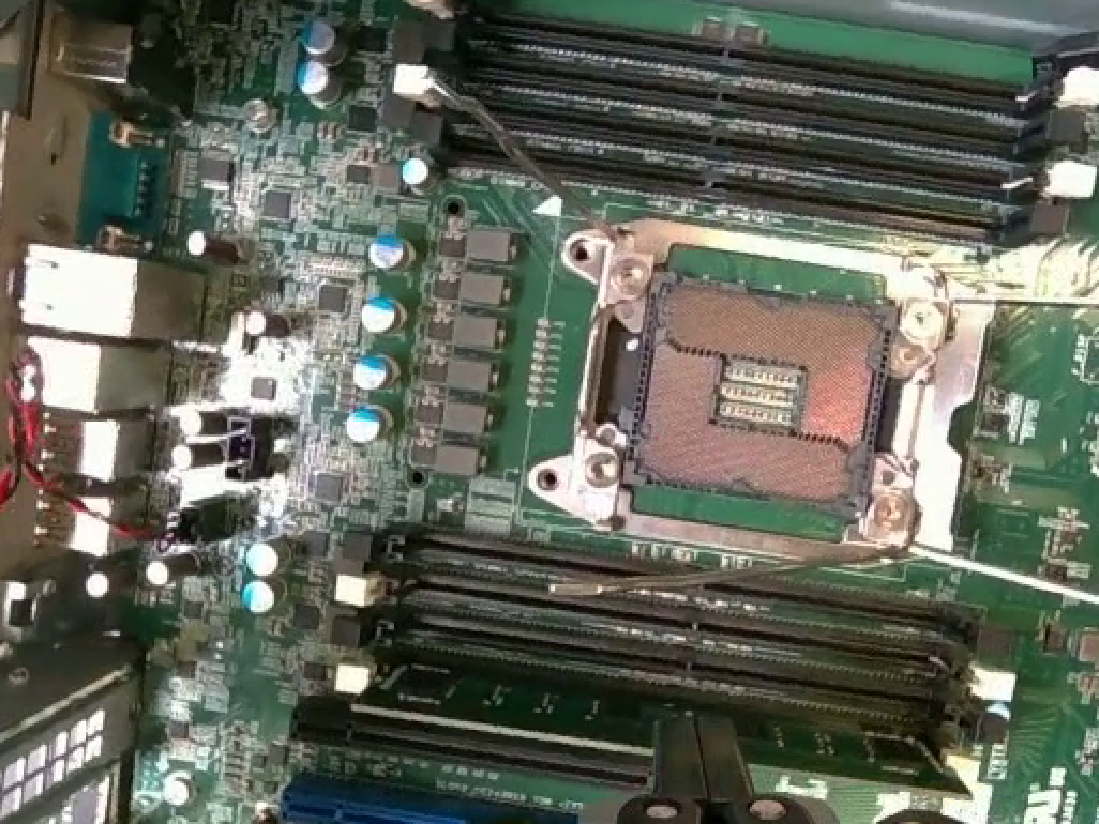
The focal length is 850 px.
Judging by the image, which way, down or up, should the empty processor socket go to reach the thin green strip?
Down

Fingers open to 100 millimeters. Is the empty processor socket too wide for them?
No

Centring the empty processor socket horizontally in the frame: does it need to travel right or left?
Left

